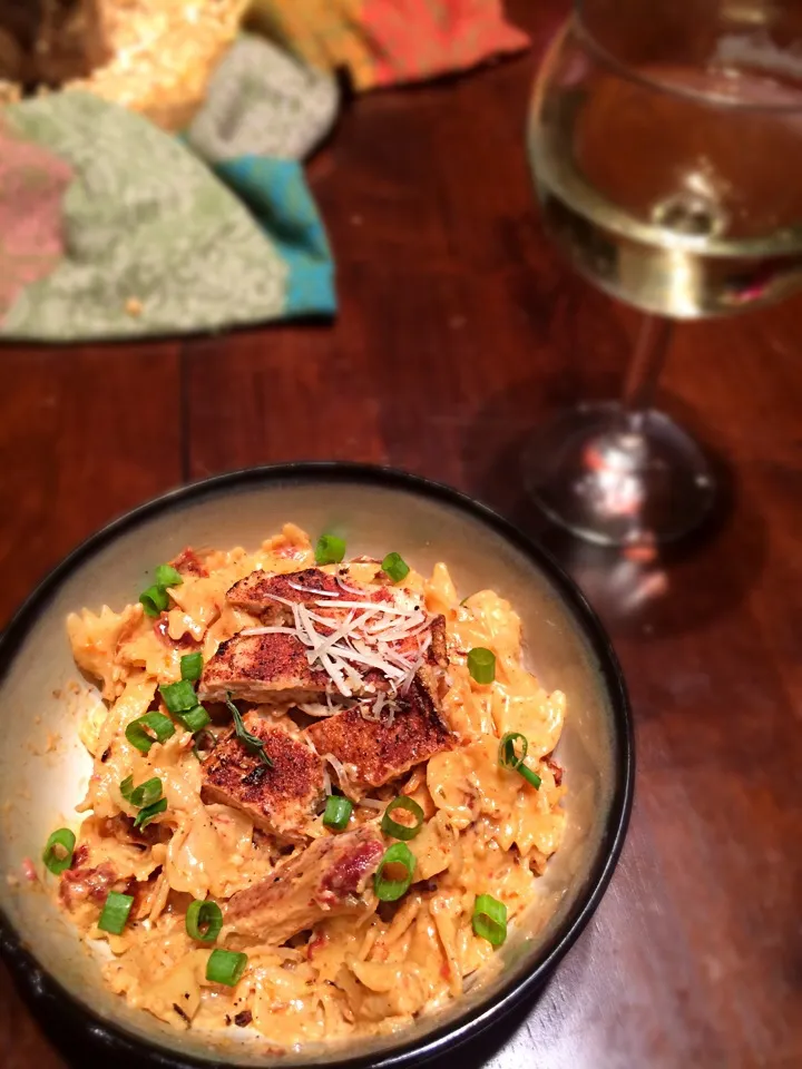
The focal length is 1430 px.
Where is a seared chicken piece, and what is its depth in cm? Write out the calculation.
Location: (274, 673)
Edges: (205, 668), (388, 684)
Size in pixels = √((388 − 205)² + (684 − 668)²) = 184 px
Physical size ≈ 5.1 cm
Depth = focal length × physical size / size in pixels = 1430 × 5.1 / 184 = 39.6 cm
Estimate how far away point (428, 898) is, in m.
0.386
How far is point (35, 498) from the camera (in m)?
0.516
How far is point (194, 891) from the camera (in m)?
0.381
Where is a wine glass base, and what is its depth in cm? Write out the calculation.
Location: (619, 476)
Edges: (524, 455), (713, 496)
Size in pixels = √((713 − 524)² + (496 − 455)²) = 193 px
Physical size ≈ 7.3 cm
Depth = focal length × physical size / size in pixels = 1430 × 7.3 / 193 = 54.1 cm
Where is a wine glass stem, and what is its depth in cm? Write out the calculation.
Location: (645, 368)
Edges: (629, 427), (659, 315)
Size in pixels = √((659 − 629)² + (427 − 315)²) = 116 px
Physical size ≈ 4.3 cm
Depth = focal length × physical size / size in pixels = 1430 × 4.3 / 116 = 53.0 cm
